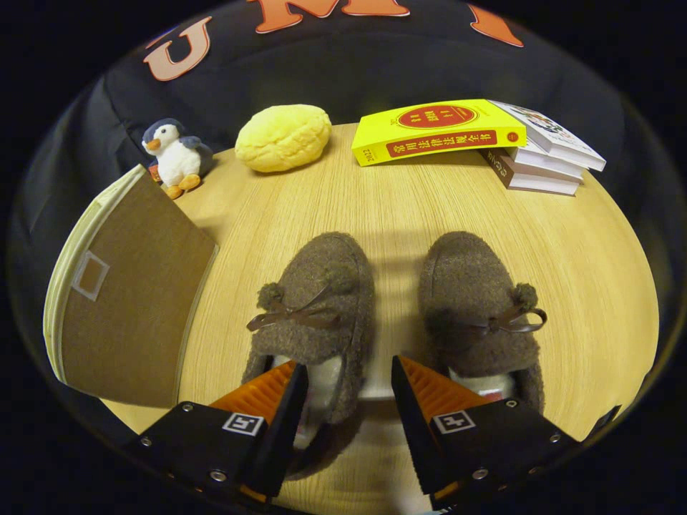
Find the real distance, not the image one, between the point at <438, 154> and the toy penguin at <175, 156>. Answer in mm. 525 mm
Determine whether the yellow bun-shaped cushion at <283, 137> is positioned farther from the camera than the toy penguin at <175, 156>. no
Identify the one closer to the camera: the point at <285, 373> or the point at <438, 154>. the point at <285, 373>
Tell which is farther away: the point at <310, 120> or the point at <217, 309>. the point at <310, 120>
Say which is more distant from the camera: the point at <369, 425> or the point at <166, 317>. the point at <166, 317>
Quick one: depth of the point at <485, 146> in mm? 251 mm
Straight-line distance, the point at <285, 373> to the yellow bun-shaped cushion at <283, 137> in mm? 343 mm
